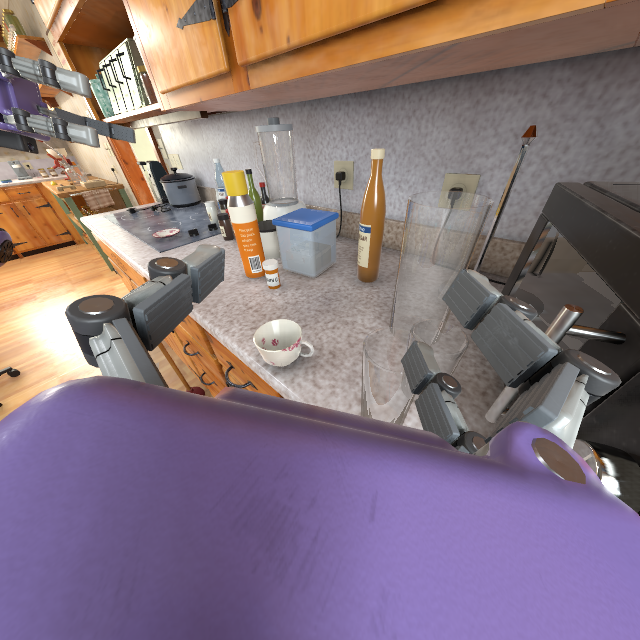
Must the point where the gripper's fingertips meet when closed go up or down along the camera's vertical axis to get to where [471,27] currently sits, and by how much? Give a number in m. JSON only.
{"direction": "up", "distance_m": 0.330}

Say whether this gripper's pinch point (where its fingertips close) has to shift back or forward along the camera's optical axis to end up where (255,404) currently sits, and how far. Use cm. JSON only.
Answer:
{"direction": "back", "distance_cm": 10.7}

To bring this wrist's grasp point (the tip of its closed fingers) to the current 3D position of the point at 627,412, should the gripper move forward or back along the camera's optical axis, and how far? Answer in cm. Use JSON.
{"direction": "forward", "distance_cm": 2.0}

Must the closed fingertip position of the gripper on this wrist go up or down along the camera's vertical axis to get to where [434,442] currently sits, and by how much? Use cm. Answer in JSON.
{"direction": "down", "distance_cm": 3.9}

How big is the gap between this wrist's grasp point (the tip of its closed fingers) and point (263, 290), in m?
0.54

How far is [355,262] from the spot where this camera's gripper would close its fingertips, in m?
0.65

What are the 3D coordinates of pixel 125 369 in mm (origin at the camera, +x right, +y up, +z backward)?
(-51, -13, -63)

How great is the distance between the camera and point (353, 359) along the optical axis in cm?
44.2

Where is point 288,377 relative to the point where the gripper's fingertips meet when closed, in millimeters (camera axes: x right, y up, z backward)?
(-61, -117, -271)

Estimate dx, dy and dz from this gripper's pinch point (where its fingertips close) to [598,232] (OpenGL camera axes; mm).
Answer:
(273, 71, -92)

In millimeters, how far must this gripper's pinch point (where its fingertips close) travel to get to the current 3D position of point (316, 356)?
319

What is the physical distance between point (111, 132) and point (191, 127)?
117.0cm

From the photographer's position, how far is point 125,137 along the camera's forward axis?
16.72 inches

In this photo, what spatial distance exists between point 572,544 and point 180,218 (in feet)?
5.14

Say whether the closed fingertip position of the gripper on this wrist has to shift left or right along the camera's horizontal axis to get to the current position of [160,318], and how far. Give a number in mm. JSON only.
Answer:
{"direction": "left", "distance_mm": 67}

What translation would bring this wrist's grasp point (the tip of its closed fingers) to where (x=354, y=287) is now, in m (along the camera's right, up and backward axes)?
(0.087, 0.071, -0.496)

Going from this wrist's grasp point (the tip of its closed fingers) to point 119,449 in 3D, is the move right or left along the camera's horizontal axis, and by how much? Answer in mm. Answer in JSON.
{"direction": "left", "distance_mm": 26}

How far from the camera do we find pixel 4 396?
1.54 metres

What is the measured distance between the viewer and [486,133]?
0.54m

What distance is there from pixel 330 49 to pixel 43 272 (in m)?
4.45
